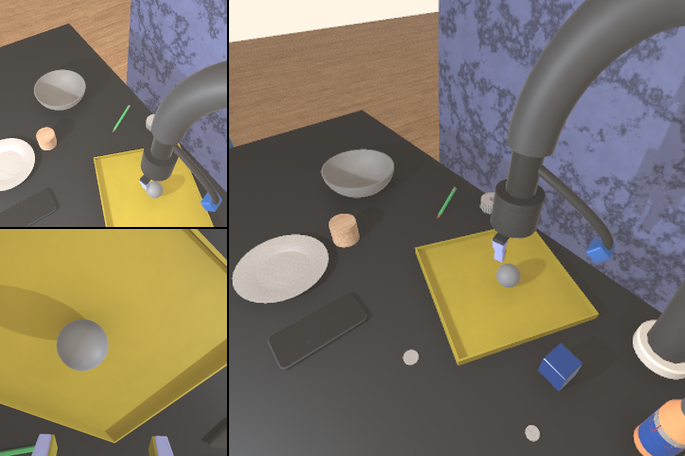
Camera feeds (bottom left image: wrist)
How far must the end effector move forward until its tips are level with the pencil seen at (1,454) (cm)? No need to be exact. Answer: 9 cm.
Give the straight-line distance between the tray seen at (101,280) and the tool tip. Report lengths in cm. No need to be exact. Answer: 11 cm.
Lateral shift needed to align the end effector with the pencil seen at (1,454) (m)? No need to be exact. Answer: Left: 0.15 m.
